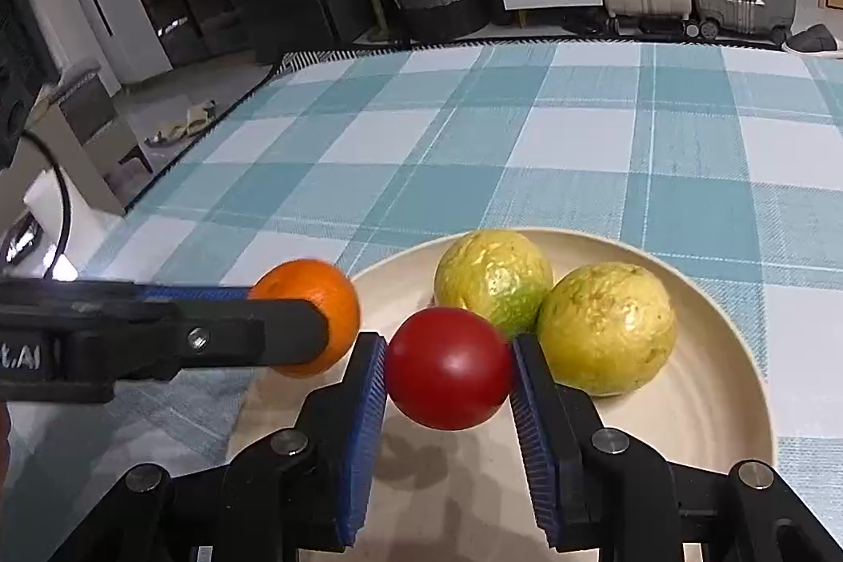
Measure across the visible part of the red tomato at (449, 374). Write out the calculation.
True span ≈ 3.0 cm
Opposite edges: (449, 308), (449, 430)
Span in pixels = 430 − 308 = 122 px
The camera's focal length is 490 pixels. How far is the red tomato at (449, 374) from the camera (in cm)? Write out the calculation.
Distance from the camera = focal length × true span ÷ span in pixels = 490 × 3.0 ÷ 122 = 12.0 cm
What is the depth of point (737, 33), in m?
1.262
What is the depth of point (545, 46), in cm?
42.4
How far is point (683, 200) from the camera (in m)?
0.242
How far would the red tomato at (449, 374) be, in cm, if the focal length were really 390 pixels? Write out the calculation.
Distance from the camera = focal length × true span ÷ span in pixels = 390 × 3.0 ÷ 122 = 9.6 cm
